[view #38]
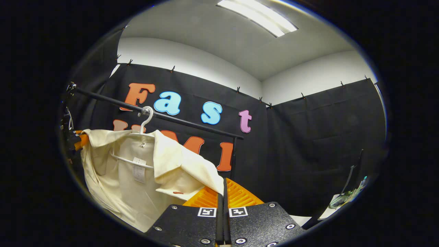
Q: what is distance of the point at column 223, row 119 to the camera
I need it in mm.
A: 1100
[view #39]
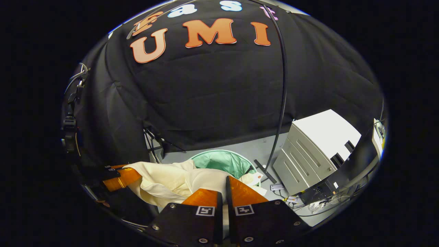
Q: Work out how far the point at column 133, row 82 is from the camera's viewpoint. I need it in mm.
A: 598
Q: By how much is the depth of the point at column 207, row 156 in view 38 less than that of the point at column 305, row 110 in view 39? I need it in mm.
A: 179
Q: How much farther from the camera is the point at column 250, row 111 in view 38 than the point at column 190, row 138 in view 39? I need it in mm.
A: 191
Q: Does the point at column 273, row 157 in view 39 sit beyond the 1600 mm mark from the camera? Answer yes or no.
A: No.
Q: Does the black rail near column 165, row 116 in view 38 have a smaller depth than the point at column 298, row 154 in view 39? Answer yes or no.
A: Yes.
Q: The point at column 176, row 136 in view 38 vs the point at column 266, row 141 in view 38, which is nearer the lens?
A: point at column 176, row 136 in view 38
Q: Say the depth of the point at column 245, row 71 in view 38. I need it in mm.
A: 2332
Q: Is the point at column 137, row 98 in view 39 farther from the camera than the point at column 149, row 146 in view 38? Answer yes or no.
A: Yes.
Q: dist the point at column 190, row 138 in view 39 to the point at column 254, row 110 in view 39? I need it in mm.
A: 738
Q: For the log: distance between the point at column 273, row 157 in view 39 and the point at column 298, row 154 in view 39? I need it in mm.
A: 538
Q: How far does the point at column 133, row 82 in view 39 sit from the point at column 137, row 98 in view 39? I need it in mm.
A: 163
